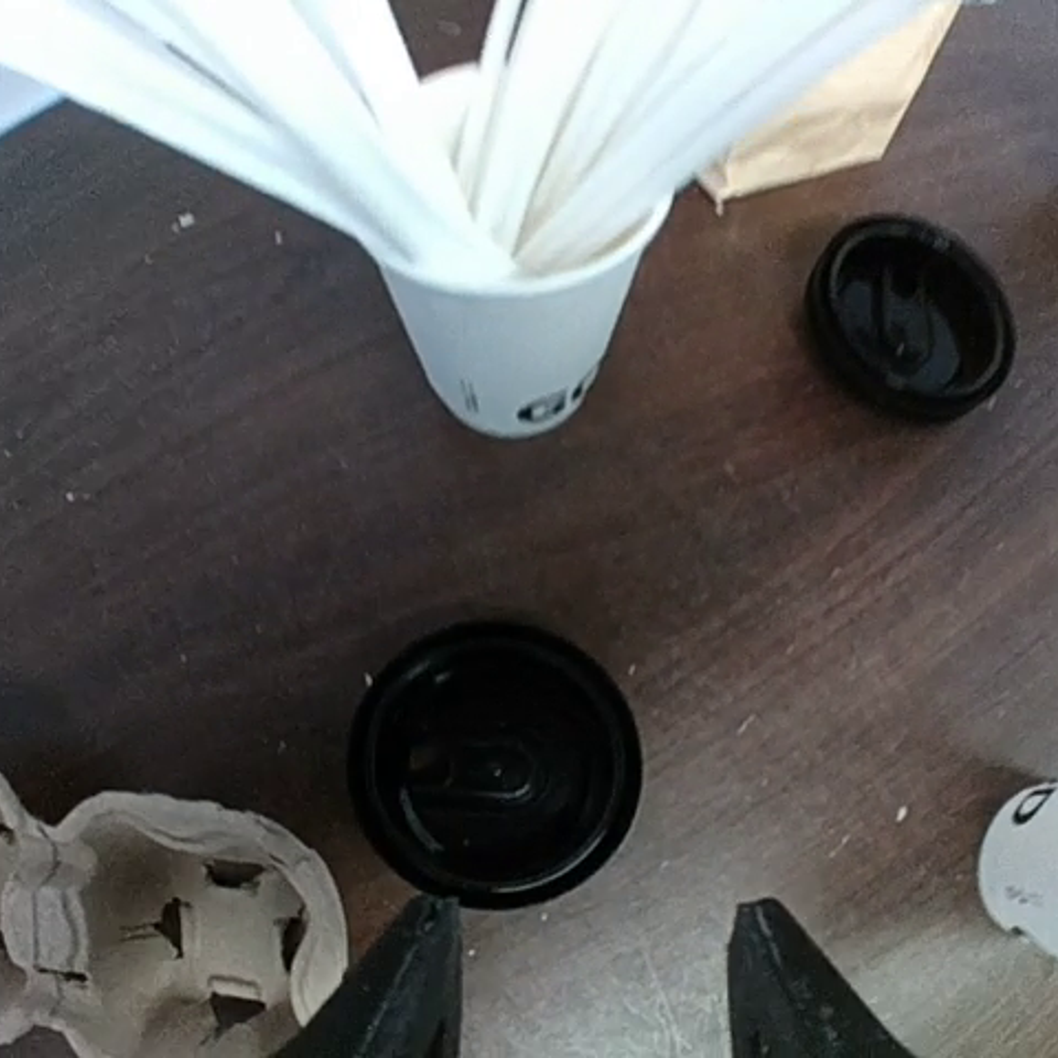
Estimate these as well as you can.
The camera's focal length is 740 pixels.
Query: Find the true width of the black lid seen at (492, 750).
Result: About 8.9 cm, judging by the image.
Query: Estimate the real-world distance between the black lid seen at (492, 750) and the lidless white paper cup seen at (512, 351).
Result: About 12.5 cm apart.
Query: Which one is less deep in the scene, the tan paper bag seen at (840, 126) or the black lid seen at (492, 750)?
Result: the black lid
